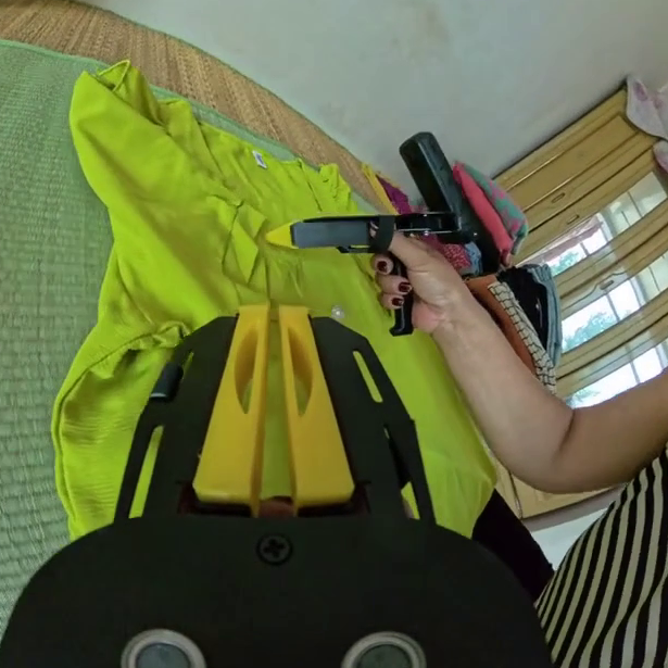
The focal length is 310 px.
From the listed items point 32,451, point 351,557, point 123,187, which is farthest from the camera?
point 123,187

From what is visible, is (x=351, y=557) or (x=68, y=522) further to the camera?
(x=68, y=522)

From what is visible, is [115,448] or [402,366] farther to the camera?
[402,366]

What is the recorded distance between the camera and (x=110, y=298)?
6.81 inches

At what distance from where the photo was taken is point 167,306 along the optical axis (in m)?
0.205

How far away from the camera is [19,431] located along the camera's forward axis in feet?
0.339

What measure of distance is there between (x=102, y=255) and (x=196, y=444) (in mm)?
204

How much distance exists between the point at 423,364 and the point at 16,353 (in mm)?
592

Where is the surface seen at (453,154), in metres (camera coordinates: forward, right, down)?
(1.373, 0.649, -0.895)

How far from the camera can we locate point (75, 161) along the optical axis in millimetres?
181

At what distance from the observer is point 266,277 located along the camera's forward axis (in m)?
0.331

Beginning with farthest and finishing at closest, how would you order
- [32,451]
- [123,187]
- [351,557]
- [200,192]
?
[200,192], [123,187], [32,451], [351,557]

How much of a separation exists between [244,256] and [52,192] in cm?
19.8

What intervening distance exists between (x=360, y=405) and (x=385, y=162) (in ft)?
4.654

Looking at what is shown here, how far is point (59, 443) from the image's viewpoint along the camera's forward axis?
0.119m

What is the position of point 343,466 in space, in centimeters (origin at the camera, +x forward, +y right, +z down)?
(7.1, 0.3, 3.2)

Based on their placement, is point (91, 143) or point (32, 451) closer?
point (32, 451)

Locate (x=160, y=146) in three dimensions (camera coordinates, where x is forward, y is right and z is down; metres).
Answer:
(0.246, -0.173, -0.197)

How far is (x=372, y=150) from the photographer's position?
3.773 feet

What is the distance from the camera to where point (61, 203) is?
0.536 feet

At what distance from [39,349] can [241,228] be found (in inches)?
9.34

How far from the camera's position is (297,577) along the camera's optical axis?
0.044m

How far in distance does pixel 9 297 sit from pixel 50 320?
0.033 m
